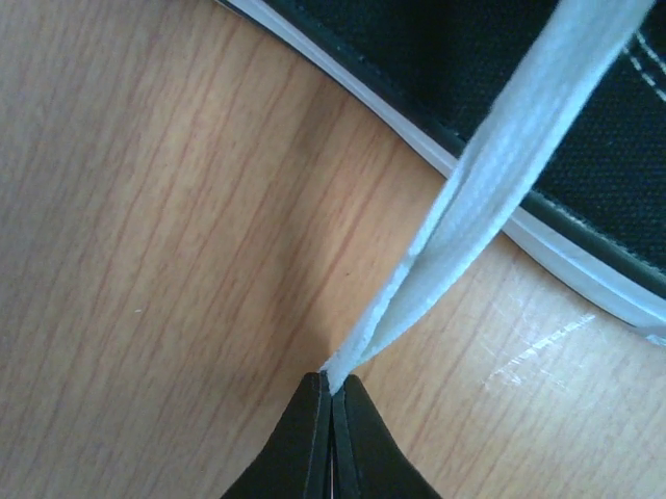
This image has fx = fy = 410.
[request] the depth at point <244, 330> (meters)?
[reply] 0.095
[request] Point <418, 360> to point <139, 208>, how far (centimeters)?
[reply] 7.3
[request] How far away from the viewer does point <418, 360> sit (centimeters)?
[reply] 9.6
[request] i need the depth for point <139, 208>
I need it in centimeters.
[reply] 9.1
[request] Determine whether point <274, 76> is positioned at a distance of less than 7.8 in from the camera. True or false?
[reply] True.
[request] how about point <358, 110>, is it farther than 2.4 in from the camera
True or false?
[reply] True.
